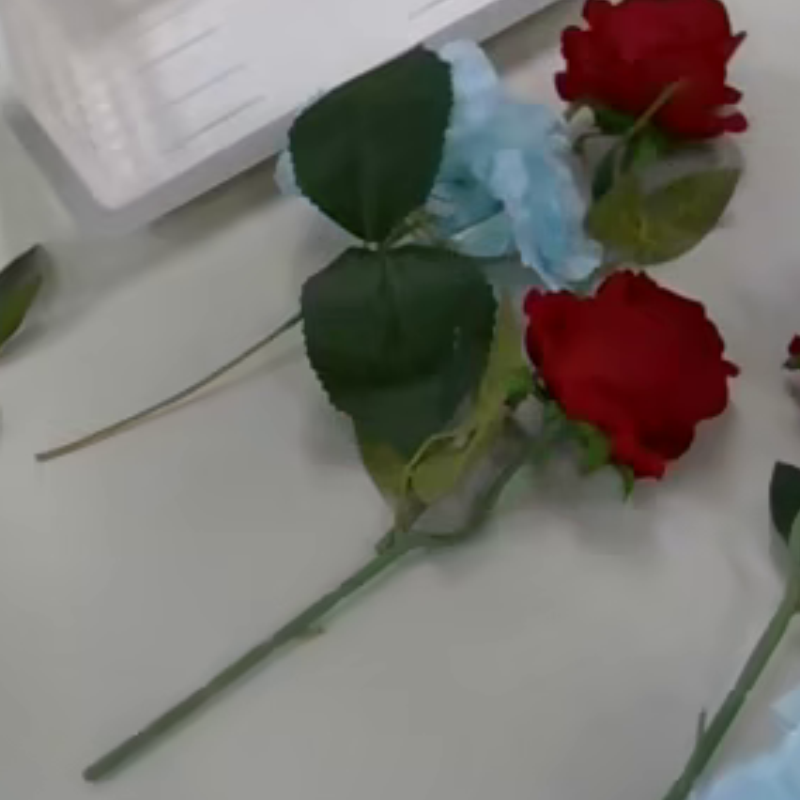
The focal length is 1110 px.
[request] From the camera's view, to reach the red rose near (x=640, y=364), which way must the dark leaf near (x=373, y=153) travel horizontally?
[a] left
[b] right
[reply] b
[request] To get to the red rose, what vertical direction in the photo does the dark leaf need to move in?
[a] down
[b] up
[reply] a
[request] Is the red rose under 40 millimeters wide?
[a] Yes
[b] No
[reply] b
